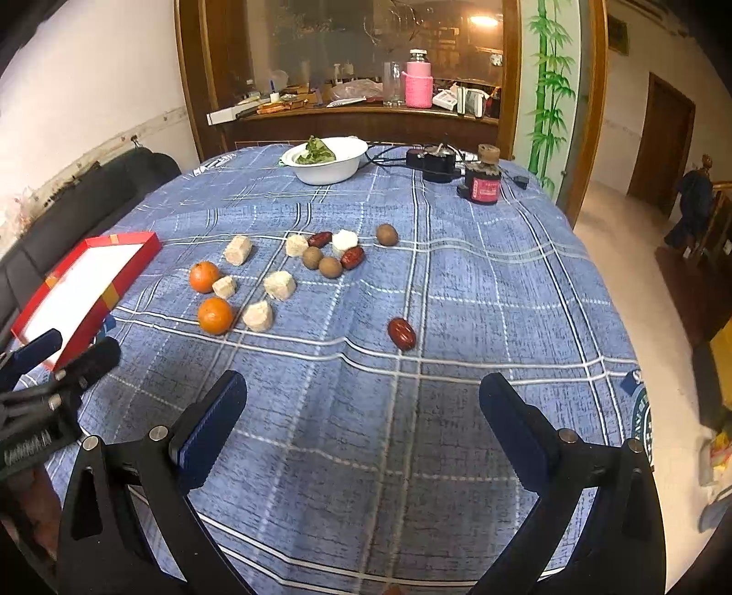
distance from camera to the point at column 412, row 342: 8.0 inches
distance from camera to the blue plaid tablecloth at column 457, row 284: 10.2 inches
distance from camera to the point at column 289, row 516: 4.9 inches
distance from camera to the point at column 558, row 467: 1.9 inches
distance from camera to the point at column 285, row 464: 5.9 inches
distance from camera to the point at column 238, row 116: 34.3 inches
